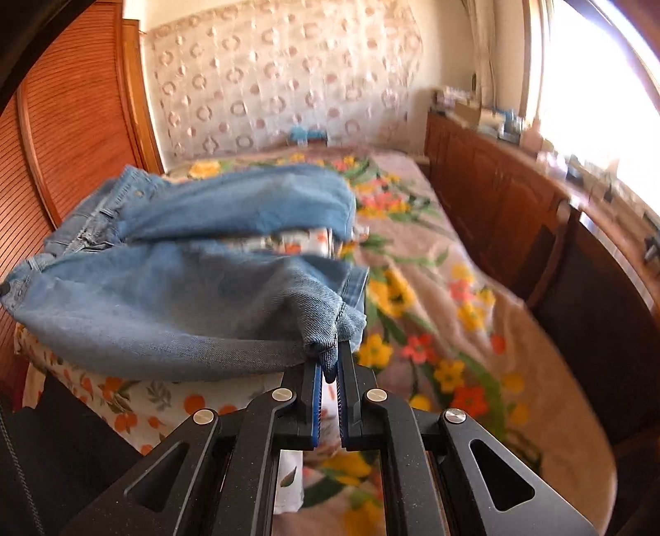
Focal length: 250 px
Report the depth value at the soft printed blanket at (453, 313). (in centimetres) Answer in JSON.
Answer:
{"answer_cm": 52.7}
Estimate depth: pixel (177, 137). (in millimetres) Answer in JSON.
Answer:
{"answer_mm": 1784}
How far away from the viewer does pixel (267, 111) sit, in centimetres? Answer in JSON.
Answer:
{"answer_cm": 172.8}
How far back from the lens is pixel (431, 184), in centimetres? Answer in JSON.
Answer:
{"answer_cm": 192.6}
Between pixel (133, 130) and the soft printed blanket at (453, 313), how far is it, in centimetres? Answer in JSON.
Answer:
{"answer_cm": 169.7}
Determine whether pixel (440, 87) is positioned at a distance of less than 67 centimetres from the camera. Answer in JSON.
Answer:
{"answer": false}
